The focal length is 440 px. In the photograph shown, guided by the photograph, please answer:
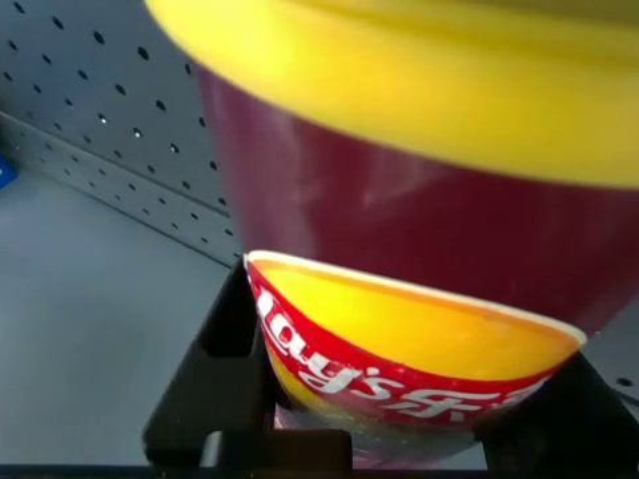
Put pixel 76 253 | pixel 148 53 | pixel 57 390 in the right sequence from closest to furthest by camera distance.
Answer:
pixel 148 53 < pixel 57 390 < pixel 76 253

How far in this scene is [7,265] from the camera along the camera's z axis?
1.076ft

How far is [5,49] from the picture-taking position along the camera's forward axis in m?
0.24

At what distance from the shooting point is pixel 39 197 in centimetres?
35.2

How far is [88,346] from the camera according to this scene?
287 millimetres

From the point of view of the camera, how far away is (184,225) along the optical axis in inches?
11.56

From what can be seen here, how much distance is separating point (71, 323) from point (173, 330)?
71 millimetres

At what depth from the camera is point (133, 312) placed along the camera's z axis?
303mm

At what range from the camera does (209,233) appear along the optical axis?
283 millimetres

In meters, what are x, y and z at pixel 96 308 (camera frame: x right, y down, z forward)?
(-0.153, 0.047, 0.305)

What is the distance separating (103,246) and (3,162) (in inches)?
3.60

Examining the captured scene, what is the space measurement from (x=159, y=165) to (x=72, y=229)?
143mm

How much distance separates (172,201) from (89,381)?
0.12 m

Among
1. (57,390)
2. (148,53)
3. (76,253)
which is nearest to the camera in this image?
(148,53)

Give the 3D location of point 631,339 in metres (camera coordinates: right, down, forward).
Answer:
(0.115, 0.037, 0.153)

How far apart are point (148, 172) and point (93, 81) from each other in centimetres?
5.9

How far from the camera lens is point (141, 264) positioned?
326mm

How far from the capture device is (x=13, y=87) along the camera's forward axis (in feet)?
0.87

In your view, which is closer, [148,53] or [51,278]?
[148,53]

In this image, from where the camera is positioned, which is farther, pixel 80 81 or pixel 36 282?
pixel 36 282

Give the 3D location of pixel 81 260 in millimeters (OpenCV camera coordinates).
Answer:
(-176, 15, 330)

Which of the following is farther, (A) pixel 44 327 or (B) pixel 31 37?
(A) pixel 44 327

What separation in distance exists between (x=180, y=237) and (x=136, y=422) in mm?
121
